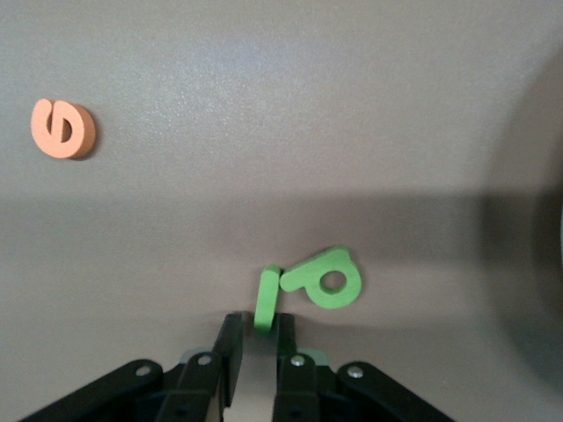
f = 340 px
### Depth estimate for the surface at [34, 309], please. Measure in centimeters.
17.4 cm

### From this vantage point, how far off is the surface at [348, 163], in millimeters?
145 mm

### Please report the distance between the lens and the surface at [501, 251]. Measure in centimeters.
14.1 cm

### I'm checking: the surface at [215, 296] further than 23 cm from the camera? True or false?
false

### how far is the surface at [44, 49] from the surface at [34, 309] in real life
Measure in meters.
0.128 m

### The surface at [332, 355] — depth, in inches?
6.2 in

